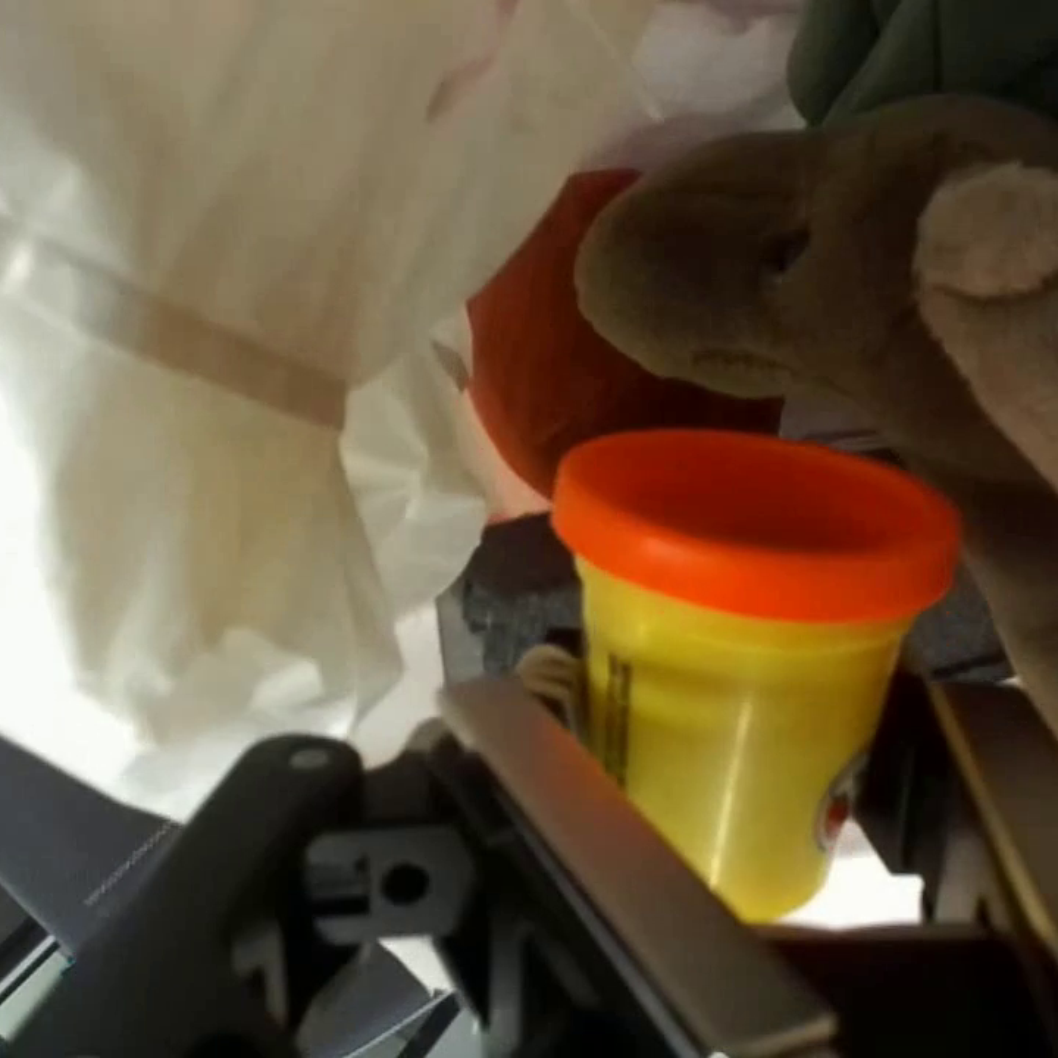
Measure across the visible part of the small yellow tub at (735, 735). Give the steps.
Physical size ≈ 3.9 cm
Edge pixels: (581, 594), (880, 720)
Size in the image = √((880 - 581)² + (720 - 594)²) = 324 px
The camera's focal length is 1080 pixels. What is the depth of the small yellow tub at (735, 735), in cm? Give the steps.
Distance = focal length × physical size / size in the image = 1080 × 3.9 / 324 = 13.0 cm
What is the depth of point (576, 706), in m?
0.140
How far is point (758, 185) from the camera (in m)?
0.156
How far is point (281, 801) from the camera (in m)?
0.109
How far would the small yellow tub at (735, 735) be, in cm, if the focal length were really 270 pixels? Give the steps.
Distance = focal length × physical size / size in the image = 270 × 3.9 / 324 = 3.2 cm
